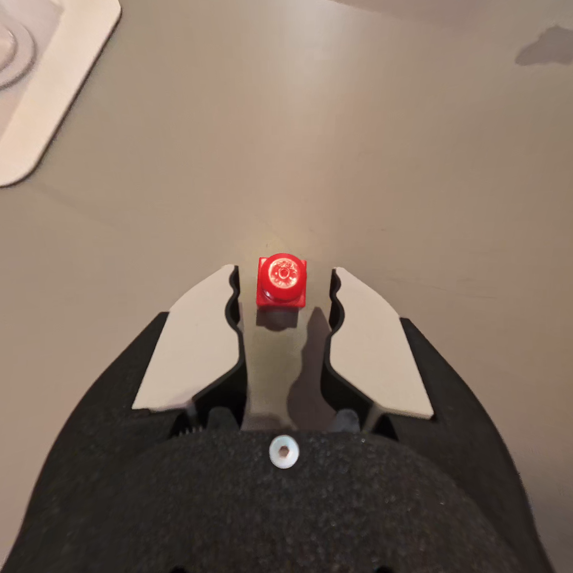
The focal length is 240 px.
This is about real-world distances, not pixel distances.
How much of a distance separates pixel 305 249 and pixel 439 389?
0.148 meters

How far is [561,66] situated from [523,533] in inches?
17.83

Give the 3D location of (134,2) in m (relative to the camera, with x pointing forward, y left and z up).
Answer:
(0.239, 0.151, 0.282)

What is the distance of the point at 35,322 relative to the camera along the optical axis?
0.563 feet

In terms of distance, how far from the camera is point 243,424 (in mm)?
169

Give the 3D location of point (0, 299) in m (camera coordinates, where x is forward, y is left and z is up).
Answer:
(0.173, 0.205, -0.010)

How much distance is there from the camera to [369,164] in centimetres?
22.1

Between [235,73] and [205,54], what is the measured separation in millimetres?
35

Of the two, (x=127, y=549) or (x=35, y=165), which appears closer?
(x=127, y=549)

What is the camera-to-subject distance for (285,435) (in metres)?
0.052

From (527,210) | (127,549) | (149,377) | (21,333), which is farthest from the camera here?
(527,210)

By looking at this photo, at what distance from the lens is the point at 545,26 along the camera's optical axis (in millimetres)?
281

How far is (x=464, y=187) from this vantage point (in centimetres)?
22.4

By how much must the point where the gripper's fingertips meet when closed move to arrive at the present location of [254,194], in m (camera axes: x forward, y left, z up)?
(0.062, 0.027, 0.069)

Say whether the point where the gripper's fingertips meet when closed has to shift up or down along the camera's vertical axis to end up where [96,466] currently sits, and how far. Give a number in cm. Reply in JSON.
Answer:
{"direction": "down", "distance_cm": 4.7}

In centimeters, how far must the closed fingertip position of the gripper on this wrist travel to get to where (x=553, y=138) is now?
32.4

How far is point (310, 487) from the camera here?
0.045 metres

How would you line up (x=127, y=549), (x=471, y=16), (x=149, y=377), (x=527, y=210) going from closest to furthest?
1. (x=127, y=549)
2. (x=149, y=377)
3. (x=527, y=210)
4. (x=471, y=16)

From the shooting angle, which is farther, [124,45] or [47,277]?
[124,45]

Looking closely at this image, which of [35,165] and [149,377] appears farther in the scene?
[35,165]

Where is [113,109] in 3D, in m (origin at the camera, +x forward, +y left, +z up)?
(0.212, 0.152, 0.156)

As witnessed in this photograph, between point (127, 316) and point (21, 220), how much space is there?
114 millimetres

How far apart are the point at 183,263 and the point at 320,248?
0.362ft

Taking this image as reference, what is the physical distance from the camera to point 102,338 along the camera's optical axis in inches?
6.81

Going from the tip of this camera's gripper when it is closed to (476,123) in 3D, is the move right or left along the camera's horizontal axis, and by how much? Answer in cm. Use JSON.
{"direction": "right", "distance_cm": 19.2}

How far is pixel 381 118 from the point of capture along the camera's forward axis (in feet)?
0.767

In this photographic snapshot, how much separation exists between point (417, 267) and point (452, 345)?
68 millimetres
